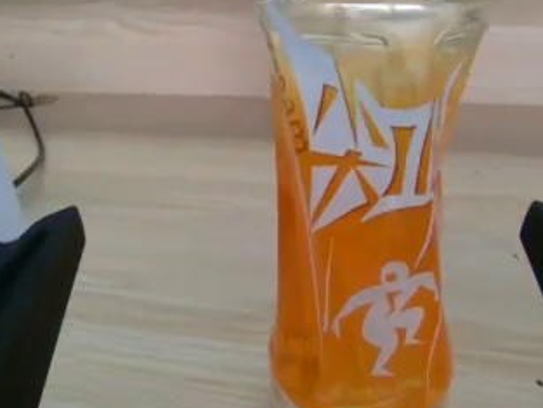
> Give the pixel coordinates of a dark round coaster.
I'd need a view that shows the dark round coaster, and this one doesn't.
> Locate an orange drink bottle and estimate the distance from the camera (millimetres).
x=377, y=210, 151 millimeters
